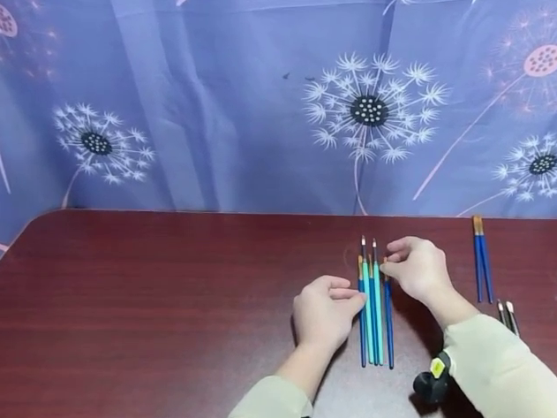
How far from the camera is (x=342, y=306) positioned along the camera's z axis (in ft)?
1.65

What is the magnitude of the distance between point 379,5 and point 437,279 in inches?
13.30

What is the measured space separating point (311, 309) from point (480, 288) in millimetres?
243

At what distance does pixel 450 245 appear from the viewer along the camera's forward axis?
0.61m

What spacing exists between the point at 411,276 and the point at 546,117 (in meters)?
0.28

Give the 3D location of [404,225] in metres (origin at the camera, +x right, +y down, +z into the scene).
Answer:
(0.203, 0.031, 0.657)

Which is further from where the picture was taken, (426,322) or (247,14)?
(426,322)

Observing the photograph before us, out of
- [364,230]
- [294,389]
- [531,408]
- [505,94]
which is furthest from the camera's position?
[364,230]

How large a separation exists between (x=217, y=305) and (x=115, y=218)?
259mm

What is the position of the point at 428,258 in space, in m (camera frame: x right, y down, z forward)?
(0.181, 0.066, 0.495)

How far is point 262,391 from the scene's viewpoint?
0.40 metres

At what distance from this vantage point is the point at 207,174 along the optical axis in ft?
2.06

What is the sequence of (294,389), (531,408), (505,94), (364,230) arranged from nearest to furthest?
(531,408) → (294,389) → (505,94) → (364,230)

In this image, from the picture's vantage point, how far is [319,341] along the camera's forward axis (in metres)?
0.45

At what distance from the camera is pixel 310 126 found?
541 mm

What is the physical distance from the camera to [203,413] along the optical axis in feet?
1.53

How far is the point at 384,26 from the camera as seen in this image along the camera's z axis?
419 millimetres

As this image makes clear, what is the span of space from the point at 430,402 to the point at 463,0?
456 mm

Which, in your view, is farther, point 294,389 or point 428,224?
point 428,224

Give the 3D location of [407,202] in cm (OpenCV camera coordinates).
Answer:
(20.2, -1.1, 63.7)

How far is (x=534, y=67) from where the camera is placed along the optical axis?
1.461 ft

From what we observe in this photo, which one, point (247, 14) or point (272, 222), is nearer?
point (247, 14)

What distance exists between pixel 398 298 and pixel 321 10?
39.6 cm
